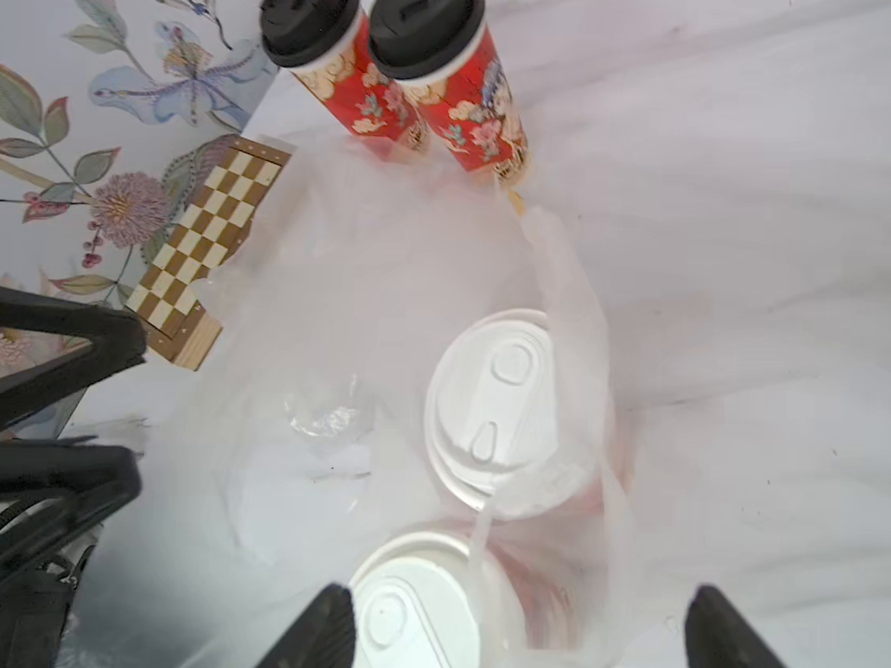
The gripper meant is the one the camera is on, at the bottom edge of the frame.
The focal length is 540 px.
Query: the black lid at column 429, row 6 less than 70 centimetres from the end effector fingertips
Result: Yes.
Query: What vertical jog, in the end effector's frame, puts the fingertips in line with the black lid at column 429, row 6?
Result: Up: 10.0 centimetres.
